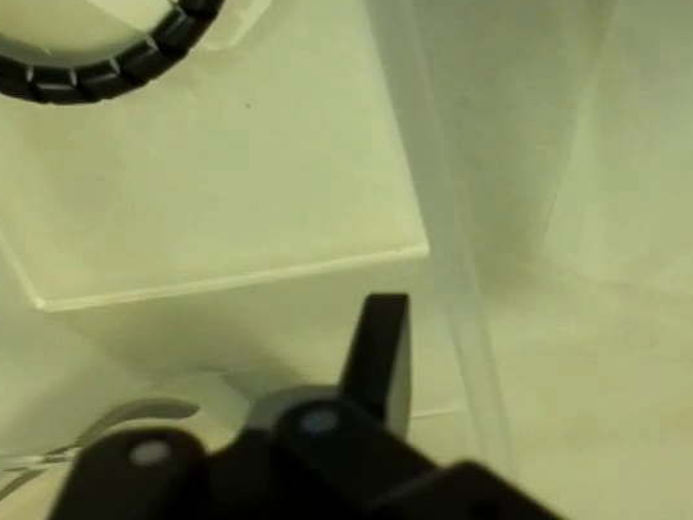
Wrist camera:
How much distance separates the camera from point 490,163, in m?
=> 0.291 m
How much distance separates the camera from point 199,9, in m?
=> 0.268 m
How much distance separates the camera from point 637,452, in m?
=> 0.352 m
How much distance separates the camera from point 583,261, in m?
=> 0.306 m
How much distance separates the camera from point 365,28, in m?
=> 0.274 m
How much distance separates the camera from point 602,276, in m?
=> 0.309 m
